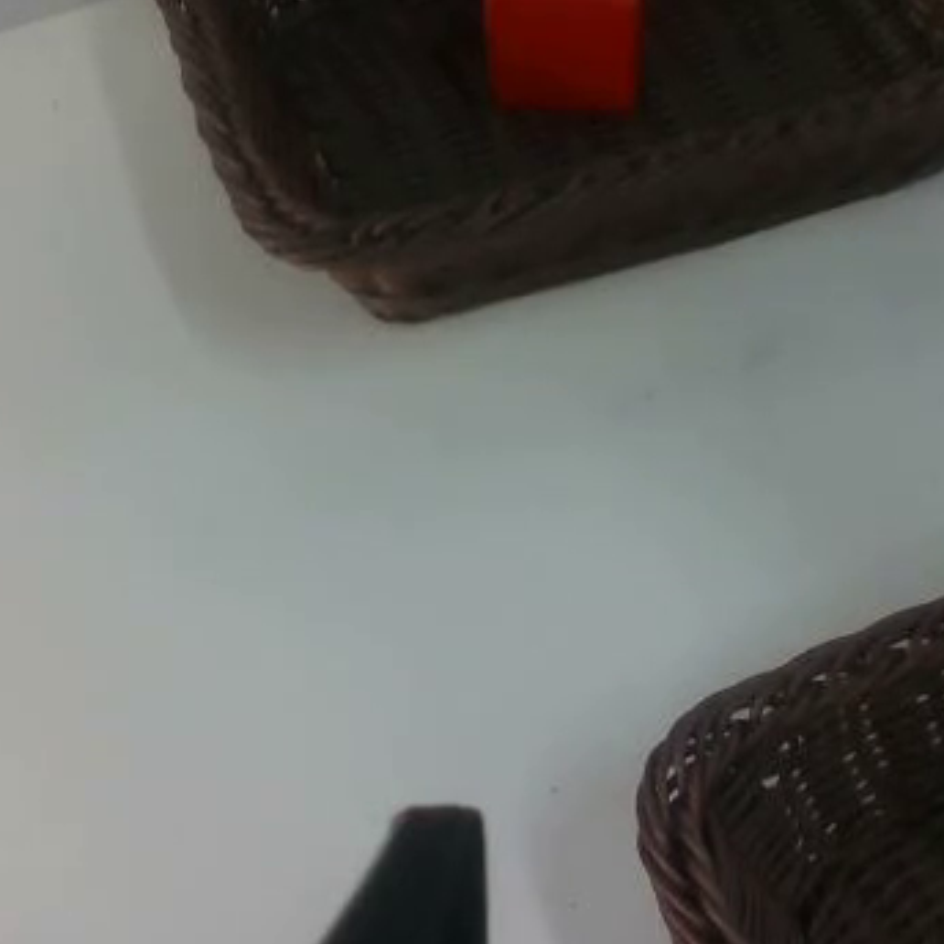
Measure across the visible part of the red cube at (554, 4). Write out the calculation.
Real span ≈ 5.0 cm
Opposite edges: (486, 0), (639, 9)
Span in the image = √((639 - 486)² + (9 - 0)²) = 153 px
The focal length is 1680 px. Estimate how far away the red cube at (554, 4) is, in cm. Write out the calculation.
Depth = focal length × real span / span in the image = 1680 × 5.0 / 153 = 54.9 cm
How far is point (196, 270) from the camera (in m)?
0.571
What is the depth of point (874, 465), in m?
0.522
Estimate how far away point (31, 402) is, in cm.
54.1
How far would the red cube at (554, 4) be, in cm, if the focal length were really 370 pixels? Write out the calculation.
Depth = focal length × real span / span in the image = 370 × 5.0 / 153 = 12.1 cm
